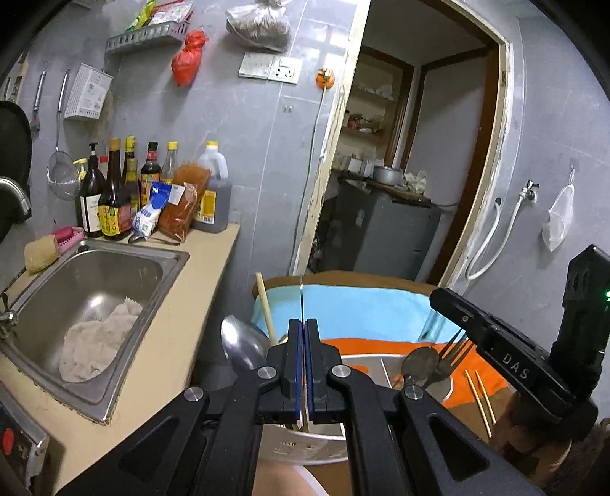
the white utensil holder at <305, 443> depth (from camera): 13 centimetres.
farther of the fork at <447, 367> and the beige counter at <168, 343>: The beige counter.
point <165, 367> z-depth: 26 centimetres.
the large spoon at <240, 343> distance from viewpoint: 15 centimetres.
